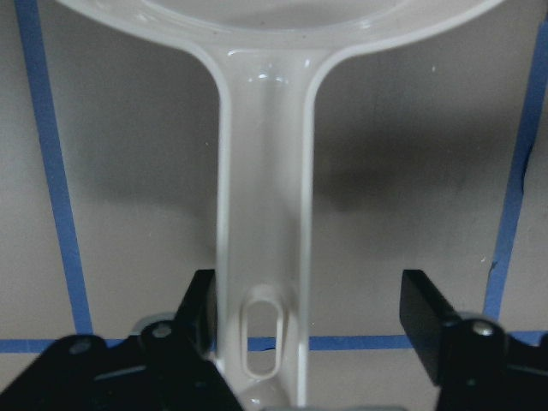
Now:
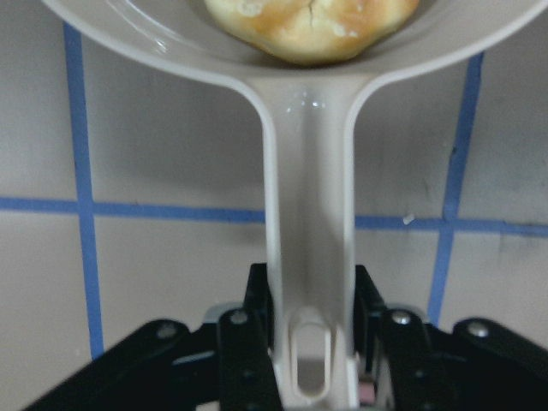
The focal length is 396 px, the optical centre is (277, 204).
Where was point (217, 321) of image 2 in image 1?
on the gripper
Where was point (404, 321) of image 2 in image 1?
on the gripper
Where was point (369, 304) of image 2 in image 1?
on the gripper
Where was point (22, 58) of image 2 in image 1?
out of view
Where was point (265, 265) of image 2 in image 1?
on the gripper
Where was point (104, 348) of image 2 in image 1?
out of view
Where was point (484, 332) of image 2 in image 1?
on the gripper
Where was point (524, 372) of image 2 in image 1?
on the gripper
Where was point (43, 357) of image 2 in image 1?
out of view
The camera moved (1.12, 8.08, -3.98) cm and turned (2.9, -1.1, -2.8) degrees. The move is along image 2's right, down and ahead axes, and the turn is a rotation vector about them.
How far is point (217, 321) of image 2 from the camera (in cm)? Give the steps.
In image 1: it moves with the camera, so can't triangulate
Depth by eye ≈ 11.0 cm
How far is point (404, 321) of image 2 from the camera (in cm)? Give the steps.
In image 1: it moves with the camera, so can't triangulate
Depth by eye ≈ 10.5 cm
